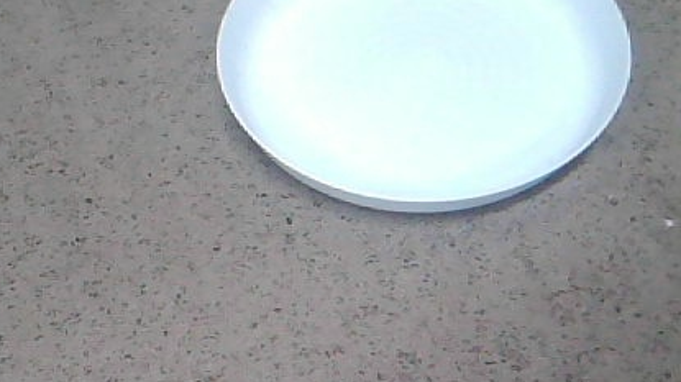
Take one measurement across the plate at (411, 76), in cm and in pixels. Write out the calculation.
Real span ≈ 17.8 cm
Edge pixels: (219, 77), (627, 77)
Span in pixels = 627 − 219 = 408 px
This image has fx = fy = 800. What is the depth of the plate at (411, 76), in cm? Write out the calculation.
Depth = focal length × real span / span in pixels = 800 × 17.8 / 408 = 34.9 cm
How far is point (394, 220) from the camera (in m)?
0.338
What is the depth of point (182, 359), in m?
0.311
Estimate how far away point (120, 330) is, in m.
0.320
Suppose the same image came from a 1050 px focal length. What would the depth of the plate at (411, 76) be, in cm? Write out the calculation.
Depth = focal length × real span / span in pixels = 1050 × 17.8 / 408 = 45.8 cm
